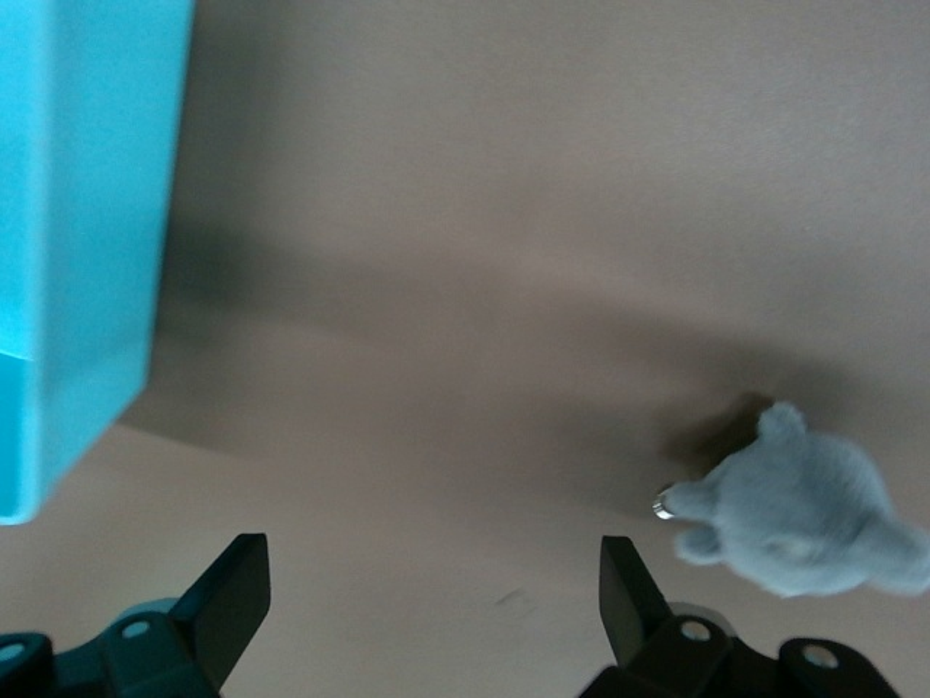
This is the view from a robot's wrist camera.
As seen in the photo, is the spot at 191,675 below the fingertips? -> Yes.
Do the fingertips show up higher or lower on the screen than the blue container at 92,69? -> Lower.
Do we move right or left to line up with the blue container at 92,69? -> Left.
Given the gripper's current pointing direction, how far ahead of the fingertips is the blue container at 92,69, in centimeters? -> About 3.6 centimeters.
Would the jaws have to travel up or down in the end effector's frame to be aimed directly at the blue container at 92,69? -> Up.
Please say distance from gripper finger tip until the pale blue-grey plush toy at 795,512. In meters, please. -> About 0.215 meters.
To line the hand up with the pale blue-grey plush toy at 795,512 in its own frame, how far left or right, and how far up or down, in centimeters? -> Right by 17.7 centimeters, down by 2.9 centimeters.
